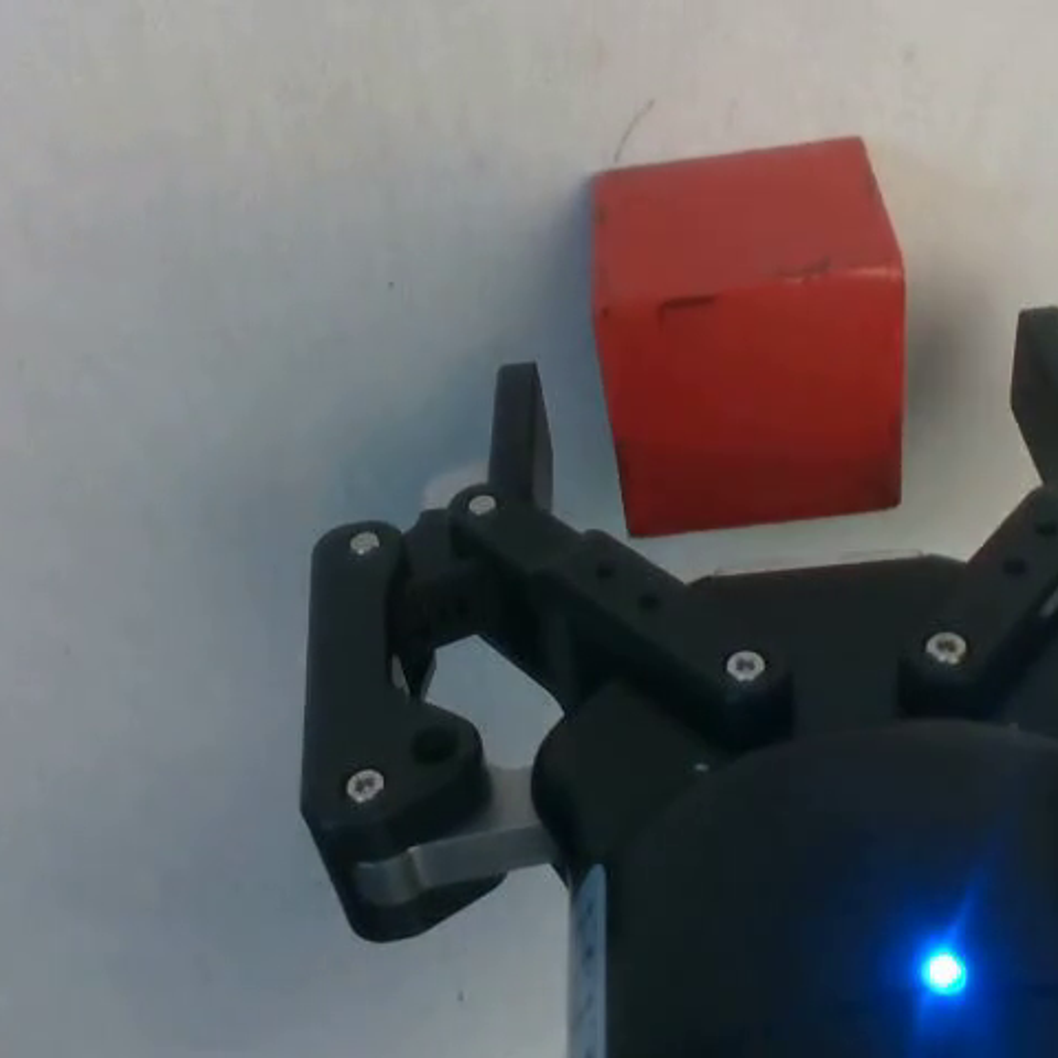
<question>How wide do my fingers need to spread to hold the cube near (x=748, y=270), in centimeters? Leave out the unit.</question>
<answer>5</answer>
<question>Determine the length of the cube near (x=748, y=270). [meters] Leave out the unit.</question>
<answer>0.07</answer>
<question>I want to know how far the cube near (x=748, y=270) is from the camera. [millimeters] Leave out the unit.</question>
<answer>212</answer>
